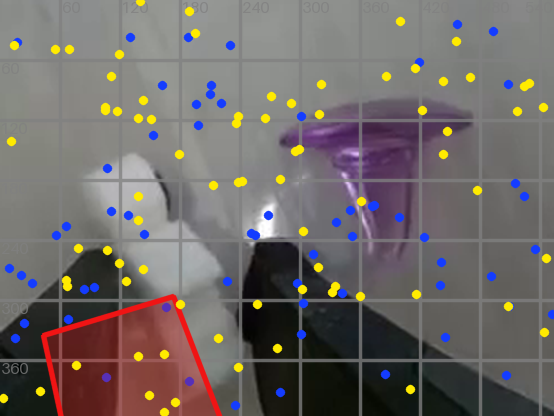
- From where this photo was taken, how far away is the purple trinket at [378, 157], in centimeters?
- 9.3 cm.
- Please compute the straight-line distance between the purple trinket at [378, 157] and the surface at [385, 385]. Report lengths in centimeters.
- 3.1 cm.
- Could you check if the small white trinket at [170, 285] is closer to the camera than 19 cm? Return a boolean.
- True
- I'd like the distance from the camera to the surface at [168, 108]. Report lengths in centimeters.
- 9.7 cm.
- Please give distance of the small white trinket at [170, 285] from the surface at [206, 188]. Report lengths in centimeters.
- 1.3 cm.
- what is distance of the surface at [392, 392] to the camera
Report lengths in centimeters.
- 7.1 cm.
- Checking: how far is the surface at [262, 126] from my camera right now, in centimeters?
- 9.6 cm.
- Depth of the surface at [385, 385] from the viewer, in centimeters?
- 7.2 cm.
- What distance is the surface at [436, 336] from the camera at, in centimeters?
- 9.4 cm.
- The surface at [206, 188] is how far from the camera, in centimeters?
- 9.6 cm.
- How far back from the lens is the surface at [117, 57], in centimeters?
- 9.9 cm.
